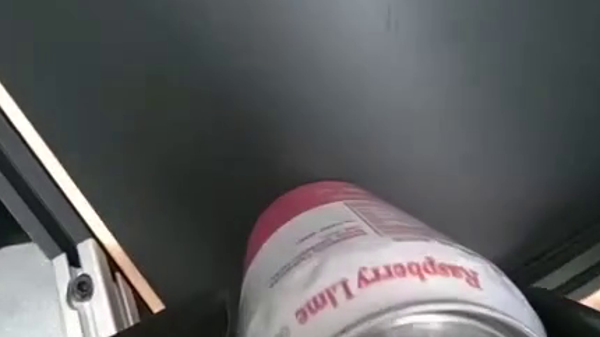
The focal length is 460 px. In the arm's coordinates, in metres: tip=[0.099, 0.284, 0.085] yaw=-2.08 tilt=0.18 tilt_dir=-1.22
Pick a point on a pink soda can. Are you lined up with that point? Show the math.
Pink soda can: at (364, 311)
Where the gripper would land: (371, 305)
Offset right in the picture ~ -0.010 m
Offset up in the picture ~ 0.016 m
Picture right, in the arm's axes = (cos(yaw), sin(yaw)) = (cos(-2.08), sin(-2.08)) = (-0.487, -0.873)
Picture up, in the arm's axes = (-sin(yaw), cos(yaw)) = (0.873, -0.487)
Move = offset right * picture right + offset up * picture up = -0.010 * (-0.487, -0.873) + 0.016 * (0.873, -0.487) = (0.019, 0.001) m
Goal = tip + move = (0.099, 0.284) + (0.019, 0.001) = (0.118, 0.285) m
Length of the move = sqrt(0.019**2 + 0.001**2) = 0.019 m
Lined up (within 0.02 m)? 0.019 < 0.02, so yes
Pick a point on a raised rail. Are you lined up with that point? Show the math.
Raised rail: at (3, 129)
Where the gripper would land: (371, 305)
Offset right in the picture ~ -0.122 m
Offset up in the picture ~ 0.042 m
Picture right, in the arm's axes = (cos(yaw), sin(yaw)) = (cos(-2.08), sin(-2.08)) = (-0.487, -0.873)
Picture up, in the arm's axes = (-sin(yaw), cos(yaw)) = (0.873, -0.487)
Move = offset right * picture right + offset up * picture up = -0.122 * (-0.487, -0.873) + 0.042 * (0.873, -0.487) = (0.096, 0.086) m
Goal = tip + move = (0.099, 0.284) + (0.096, 0.086) = (0.195, 0.370) m
Length of the move = sqrt(0.096**2 + 0.086**2) = 0.129 m
Lined up (within 0.02 m)? 0.129 >= 0.02, so no
